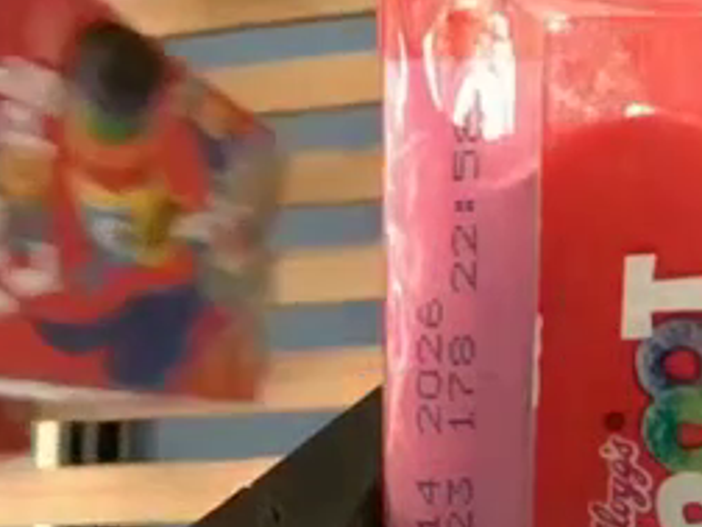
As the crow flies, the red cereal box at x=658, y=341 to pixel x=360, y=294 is 17.4 cm.
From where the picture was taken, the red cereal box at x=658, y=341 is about 6.3 cm away.
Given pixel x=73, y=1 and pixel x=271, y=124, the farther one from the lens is pixel x=271, y=124.
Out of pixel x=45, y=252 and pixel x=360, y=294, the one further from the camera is pixel x=360, y=294.
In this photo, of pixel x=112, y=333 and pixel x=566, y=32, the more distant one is pixel x=112, y=333.
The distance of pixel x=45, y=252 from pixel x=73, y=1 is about 4.6 cm.
